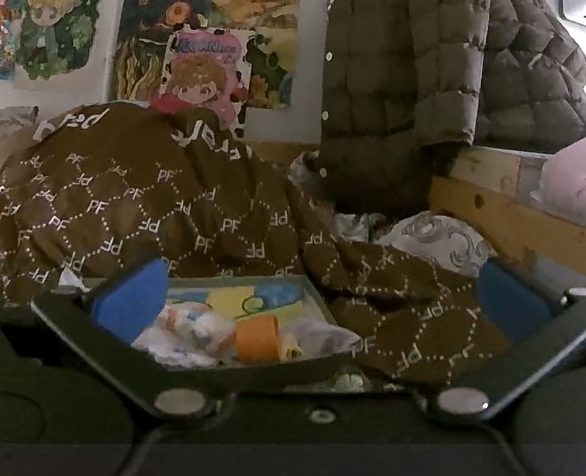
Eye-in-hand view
Work out how far pixel (254, 40) is from the camera's viewpoint. Answer in cm. Answer: 123.0
Camera distance of pixel (487, 286)? Answer in cm. Answer: 11.6
What is the distance between the camera and pixel (464, 212)? Answer in cm. Answer: 71.8
